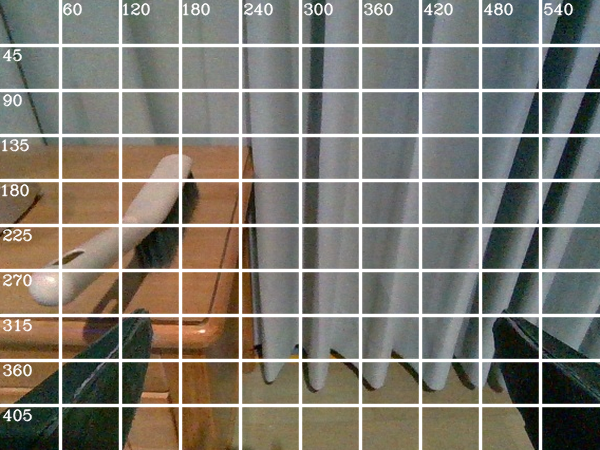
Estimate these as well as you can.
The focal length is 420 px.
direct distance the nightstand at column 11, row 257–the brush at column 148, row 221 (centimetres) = 15.8
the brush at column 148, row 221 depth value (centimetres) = 37.6
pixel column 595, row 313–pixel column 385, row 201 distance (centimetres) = 43.7
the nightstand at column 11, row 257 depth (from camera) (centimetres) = 40.6
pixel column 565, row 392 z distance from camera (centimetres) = 7.9
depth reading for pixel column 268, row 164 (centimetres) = 64.2
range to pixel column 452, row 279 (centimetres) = 74.4
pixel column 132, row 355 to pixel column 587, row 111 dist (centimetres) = 70.9
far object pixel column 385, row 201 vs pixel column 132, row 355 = pixel column 385, row 201
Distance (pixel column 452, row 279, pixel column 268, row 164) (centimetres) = 38.0
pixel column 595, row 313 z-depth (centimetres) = 76.5
